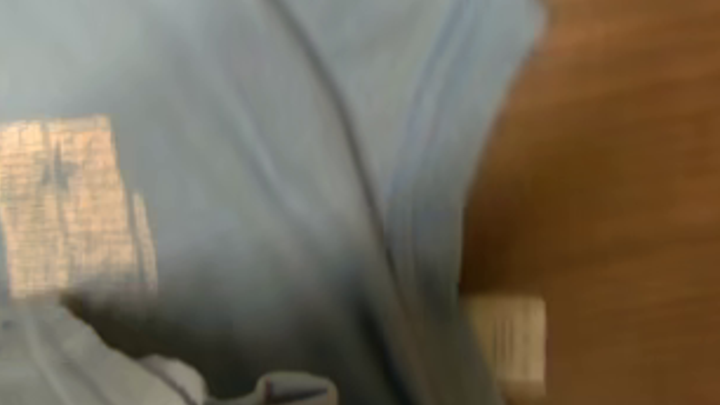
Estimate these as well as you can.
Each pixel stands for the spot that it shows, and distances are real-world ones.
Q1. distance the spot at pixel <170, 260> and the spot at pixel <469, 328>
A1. roughly 9.8 centimetres

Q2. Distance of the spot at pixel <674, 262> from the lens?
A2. Depth: 23.4 centimetres.

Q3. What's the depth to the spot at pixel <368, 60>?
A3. That's 23.4 centimetres.

